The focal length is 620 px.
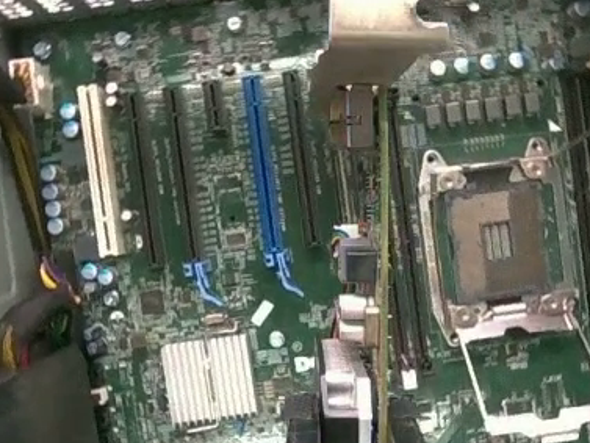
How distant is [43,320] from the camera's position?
0.854ft

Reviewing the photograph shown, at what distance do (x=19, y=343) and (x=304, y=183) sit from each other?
148mm

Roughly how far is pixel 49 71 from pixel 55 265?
103 millimetres

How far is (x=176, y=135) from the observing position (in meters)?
0.315

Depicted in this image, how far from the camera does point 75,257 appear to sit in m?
0.318

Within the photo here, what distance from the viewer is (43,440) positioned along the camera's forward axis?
24.7 centimetres

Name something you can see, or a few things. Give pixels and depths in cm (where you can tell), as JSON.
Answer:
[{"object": "gpu", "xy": [356, 315]}, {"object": "green motherboard", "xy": [224, 251], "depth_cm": 32.0}, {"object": "open silver processor socket", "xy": [500, 243], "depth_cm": 31.8}, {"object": "silvery metal end bracket", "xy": [382, 22]}]

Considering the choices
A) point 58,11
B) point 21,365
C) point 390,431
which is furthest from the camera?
point 58,11

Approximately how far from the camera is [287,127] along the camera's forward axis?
1.046 ft

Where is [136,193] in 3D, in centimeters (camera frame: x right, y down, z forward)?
(-8.1, -1.4, 32.1)

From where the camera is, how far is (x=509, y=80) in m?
0.319

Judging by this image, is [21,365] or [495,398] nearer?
[21,365]

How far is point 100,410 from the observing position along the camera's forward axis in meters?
0.321

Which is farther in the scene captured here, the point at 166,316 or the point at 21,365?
the point at 166,316

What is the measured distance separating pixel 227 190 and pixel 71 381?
118 millimetres

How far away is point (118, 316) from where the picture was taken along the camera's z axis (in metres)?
0.321

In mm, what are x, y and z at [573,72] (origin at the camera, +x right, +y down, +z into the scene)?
(144, -77, 312)

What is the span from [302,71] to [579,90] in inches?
5.71
